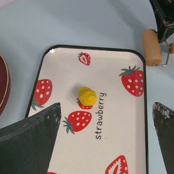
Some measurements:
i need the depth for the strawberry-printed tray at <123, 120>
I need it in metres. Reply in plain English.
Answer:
Judging by eye, the strawberry-printed tray at <123, 120> is 0.351 m from the camera.
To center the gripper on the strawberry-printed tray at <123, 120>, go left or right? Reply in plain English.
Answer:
For alignment with the strawberry-printed tray at <123, 120>, the direction of travel is right.
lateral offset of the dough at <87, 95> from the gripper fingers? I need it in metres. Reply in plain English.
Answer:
For the fingers to line up with the dough at <87, 95>, the hand should shift 0.042 m to the left.
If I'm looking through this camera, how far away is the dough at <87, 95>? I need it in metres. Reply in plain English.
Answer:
The z-distance from the camera to the dough at <87, 95> is 0.340 m.
